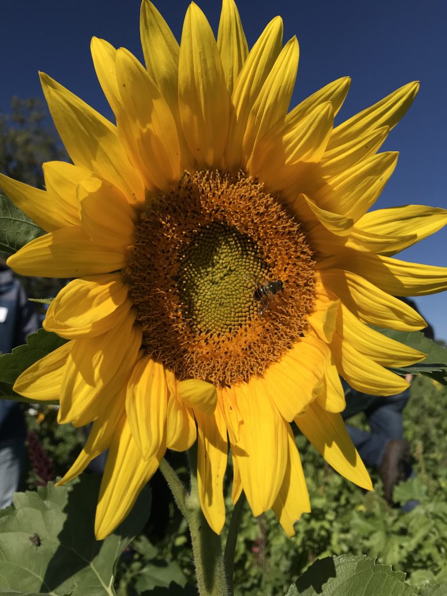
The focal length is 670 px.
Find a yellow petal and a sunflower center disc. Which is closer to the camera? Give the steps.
Yellow petal: at (251, 87), depth ~ 32.3 cm
Sunflower center disc: at (219, 278), depth ~ 38.4 cm
Depths: 32.3 < 38.4
Closer to the camera: yellow petal
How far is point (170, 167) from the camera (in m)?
0.34
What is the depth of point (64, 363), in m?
0.30
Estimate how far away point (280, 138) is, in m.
0.33
